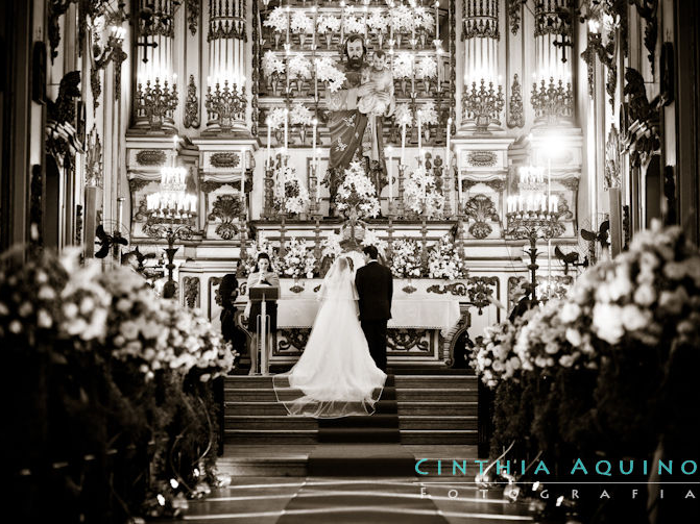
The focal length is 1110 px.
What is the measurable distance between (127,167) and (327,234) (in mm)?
3711

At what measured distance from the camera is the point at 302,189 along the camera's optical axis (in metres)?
19.1

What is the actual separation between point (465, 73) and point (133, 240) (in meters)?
6.58

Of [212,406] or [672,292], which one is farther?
[212,406]

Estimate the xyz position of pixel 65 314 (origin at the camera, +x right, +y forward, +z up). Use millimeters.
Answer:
(-1704, 6638, -312)

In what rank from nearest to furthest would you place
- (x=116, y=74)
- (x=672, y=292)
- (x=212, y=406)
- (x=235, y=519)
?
(x=672, y=292)
(x=235, y=519)
(x=212, y=406)
(x=116, y=74)

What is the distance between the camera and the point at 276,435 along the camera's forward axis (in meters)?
13.8

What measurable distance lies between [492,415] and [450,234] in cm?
658

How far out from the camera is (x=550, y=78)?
1967 centimetres

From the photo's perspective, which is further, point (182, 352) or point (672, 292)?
point (182, 352)

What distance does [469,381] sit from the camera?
14.8 meters

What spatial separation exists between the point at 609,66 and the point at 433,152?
5.55m

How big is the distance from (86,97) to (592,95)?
8358mm

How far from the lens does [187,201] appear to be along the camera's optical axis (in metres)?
14.8

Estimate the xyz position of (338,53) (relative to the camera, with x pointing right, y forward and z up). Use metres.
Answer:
(-0.21, 20.50, 3.85)

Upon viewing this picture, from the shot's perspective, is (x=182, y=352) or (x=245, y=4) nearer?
(x=182, y=352)

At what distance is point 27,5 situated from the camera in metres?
10.9

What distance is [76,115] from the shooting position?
13808 millimetres

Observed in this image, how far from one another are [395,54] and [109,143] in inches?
222

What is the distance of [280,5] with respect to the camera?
68.0 ft

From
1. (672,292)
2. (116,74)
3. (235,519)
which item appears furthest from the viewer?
(116,74)

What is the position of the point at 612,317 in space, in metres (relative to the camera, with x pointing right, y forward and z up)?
(1.53, 6.50, -0.32)

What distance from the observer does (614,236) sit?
1409 cm
